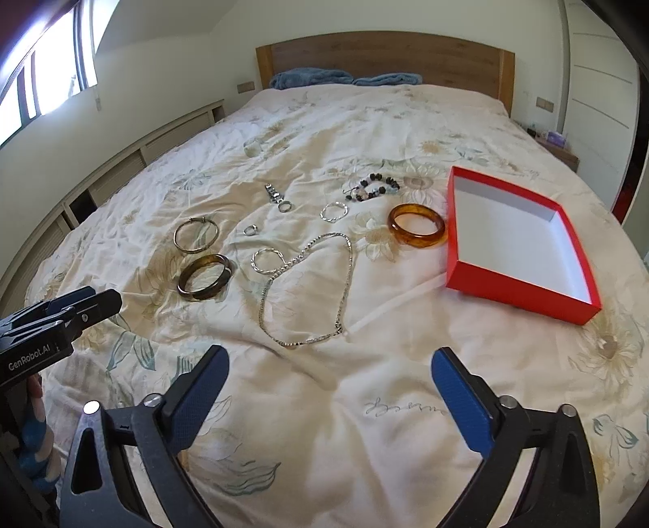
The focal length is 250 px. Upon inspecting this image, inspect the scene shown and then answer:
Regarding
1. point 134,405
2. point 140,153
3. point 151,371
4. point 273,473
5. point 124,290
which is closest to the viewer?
point 273,473

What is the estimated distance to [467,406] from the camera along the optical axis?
7.0cm

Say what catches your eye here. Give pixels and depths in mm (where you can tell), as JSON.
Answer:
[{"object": "empty red box", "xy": [518, 294], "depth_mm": 190}, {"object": "wooden headboard", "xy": [385, 53]}, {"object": "silver chain necklace", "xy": [348, 260]}, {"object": "beaded bracelet", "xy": [373, 187]}, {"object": "low slatted cabinet", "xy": [121, 166]}, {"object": "amber bangle", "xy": [417, 240]}]

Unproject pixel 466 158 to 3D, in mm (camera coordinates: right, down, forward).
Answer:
(297, -258, 444)

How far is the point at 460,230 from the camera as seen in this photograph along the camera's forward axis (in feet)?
0.933

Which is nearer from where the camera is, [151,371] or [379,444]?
[379,444]

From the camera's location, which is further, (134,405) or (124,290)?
(124,290)

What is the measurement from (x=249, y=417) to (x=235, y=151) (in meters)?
0.610

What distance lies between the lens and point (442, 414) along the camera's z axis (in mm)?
153

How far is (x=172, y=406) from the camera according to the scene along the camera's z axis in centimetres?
6.0

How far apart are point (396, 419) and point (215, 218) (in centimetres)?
35.4

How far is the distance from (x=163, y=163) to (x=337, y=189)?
80.4cm

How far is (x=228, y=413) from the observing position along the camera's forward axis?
156 mm

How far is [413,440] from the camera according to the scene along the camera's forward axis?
143 millimetres

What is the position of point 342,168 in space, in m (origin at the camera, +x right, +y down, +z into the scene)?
(0.021, -0.199, 0.430)

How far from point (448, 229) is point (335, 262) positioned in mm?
153

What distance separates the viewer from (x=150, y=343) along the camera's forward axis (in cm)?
21.5

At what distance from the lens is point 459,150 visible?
0.480 m
